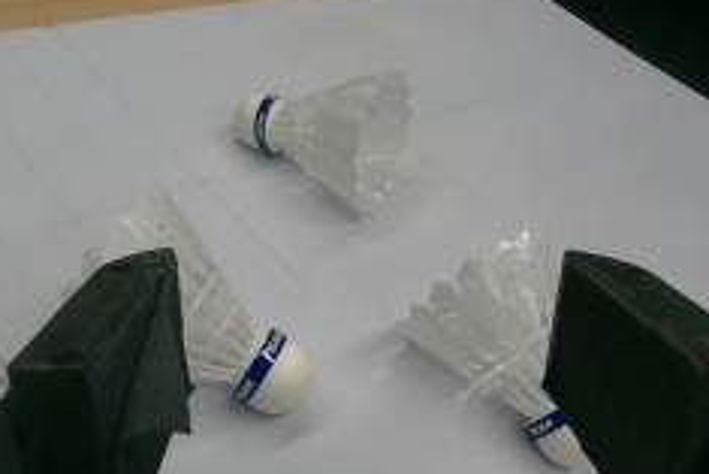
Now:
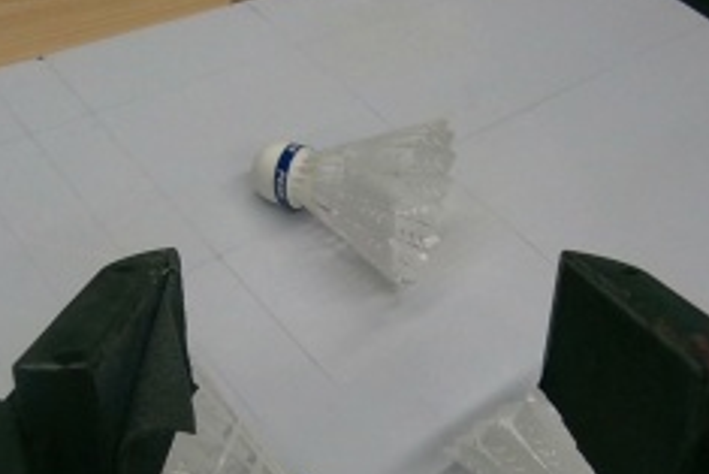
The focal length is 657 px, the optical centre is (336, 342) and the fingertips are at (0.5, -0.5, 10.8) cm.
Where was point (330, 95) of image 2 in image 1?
[304, 78]
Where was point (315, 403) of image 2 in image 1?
[285, 297]
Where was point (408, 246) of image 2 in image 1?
[371, 189]
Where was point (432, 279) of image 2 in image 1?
[391, 215]
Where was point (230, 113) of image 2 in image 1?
[216, 82]
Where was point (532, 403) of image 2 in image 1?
[473, 265]
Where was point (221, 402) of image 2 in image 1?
[201, 258]
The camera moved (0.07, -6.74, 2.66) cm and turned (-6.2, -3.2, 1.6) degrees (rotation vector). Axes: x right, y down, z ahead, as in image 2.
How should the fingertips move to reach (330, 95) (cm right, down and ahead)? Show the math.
In image 1: (304, 78)
Lens distortion: small
Corrected for the turn = (304, 78) rotated by (6.2, 3.2, -1.6) degrees = (331, -8)
Parallax in y = -8 − 95 = -103 px
Pixels from centre = -8 − 342 = -350 px
Depth = (focal length × move down − pixels from centre × move ahead) ÷ parallax = (657 × (-6.74) − (-350) × 2.66) ÷ (-103) = (-4428.18 − (-931)) ÷ (-103) = -3497.18 ÷ (-103) = 34.0 cm
Right of the camera = (x − centre x) × depth ÷ focal length = (330 − 336) × 34.0 ÷ 657 = -0.3 cm
Down from the camera = (y − centre y) × depth ÷ focal length = (95 − 342) × 34.0 ÷ 657 = -12.8 cm
Offset = (right, down, depth) − fingertips = (-0.3, -12.8, 34.0) − (0.5, -0.5, 10.8) = (-0.8, -12.3, 23.2) cm
Is that point where the fingertips would close? no
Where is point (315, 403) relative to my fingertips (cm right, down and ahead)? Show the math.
In image 1: (285, 297)
Lens distortion: small
Corrected for the turn = (285, 297) rotated by (6.2, 3.2, -1.6) degrees = (319, 226)
Parallax in y = 226 − 403 = -177 px
Pixels from centre = 226 − 342 = -116 px
Depth = (focal length × move down − pixels from centre × move ahead) ÷ parallax = (657 × (-6.74) − (-116) × 2.66) ÷ (-177) = (-4428.18 − (-308.56)) ÷ (-177) = -4119.62 ÷ (-177) = 23.3 cm
Right of the camera = (x − centre x) × depth ÷ focal length = (315 − 336) × 23.3 ÷ 657 = -0.7 cm
Down from the camera = (y − centre y) × depth ÷ focal length = (403 − 342) × 23.3 ÷ 657 = 2.2 cm
Offset = (right, down, depth) − fingertips = (-0.7, 2.2, 23.3) − (0.5, -0.5, 10.8) = (-1.2, 2.7, 12.5) cm
Is that point where the fingertips would close? no
